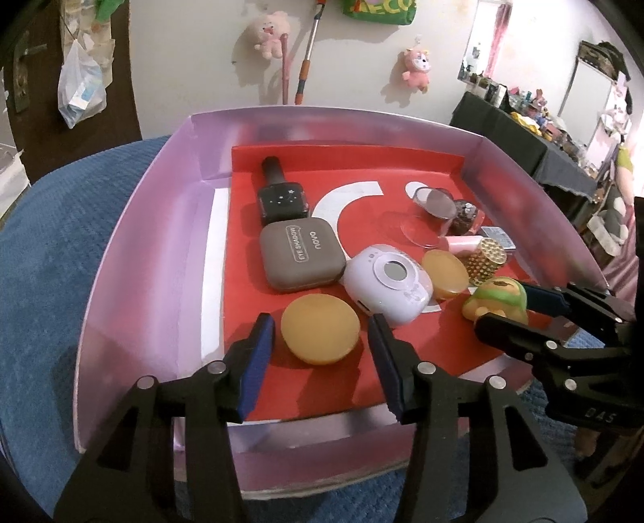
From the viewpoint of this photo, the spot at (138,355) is 7.7 centimetres away.
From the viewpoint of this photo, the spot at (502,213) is 22.2 centimetres away.
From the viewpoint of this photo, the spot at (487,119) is 97.9 centimetres away.
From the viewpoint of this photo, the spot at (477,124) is 105.9 centimetres away.
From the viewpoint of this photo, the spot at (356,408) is 10.6 centimetres away.
